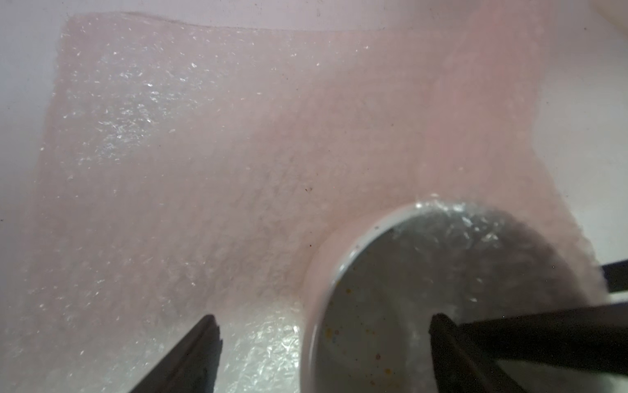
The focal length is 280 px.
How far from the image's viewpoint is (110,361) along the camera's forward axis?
0.509ft

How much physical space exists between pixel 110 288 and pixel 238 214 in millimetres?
77

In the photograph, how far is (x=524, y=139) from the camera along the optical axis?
0.612 ft

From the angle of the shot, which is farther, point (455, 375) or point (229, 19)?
point (229, 19)

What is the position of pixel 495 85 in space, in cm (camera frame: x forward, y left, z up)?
(19.1, -13.2, 7.5)

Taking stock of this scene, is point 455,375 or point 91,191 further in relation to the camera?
point 91,191

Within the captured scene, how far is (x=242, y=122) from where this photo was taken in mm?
174

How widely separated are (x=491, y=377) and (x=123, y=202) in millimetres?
185

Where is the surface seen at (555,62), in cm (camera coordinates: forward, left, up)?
(19.7, -18.3, 9.5)

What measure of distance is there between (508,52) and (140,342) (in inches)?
11.74

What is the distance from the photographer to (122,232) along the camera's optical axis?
16.2 centimetres

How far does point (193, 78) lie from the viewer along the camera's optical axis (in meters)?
0.176

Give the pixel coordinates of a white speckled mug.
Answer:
(374, 296)

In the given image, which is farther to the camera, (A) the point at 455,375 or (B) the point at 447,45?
(B) the point at 447,45

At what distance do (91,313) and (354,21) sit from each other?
9.20 inches

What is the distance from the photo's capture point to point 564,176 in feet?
0.607

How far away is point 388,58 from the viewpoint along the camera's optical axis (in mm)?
187

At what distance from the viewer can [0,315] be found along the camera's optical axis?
154 mm
